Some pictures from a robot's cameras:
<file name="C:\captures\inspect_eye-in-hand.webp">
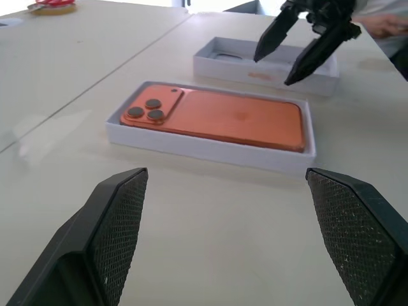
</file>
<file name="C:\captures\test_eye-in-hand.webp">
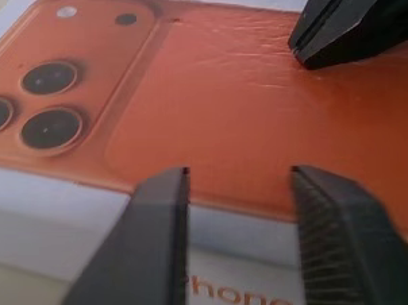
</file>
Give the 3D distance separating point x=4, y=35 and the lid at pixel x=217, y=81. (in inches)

2.9 inches

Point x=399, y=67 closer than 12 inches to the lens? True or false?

true

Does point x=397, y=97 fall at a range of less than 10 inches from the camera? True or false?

true

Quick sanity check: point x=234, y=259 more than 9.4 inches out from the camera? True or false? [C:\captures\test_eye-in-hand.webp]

false

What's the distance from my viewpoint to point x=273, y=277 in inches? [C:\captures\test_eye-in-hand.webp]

4.2 inches

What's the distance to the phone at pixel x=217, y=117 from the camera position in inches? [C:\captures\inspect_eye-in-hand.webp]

9.2 inches

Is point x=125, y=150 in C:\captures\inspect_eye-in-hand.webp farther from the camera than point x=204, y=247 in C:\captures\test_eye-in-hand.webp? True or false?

true

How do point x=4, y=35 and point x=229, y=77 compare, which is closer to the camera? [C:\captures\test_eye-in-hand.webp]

point x=229, y=77

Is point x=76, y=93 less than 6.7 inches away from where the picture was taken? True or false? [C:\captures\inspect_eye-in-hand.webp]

false

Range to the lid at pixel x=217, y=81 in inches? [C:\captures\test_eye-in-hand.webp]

5.4 inches

